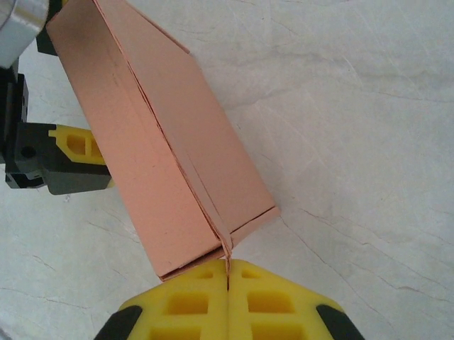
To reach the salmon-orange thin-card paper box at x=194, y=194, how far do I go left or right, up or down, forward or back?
left: 1 centimetre / up: 2 centimetres / forward: 2 centimetres

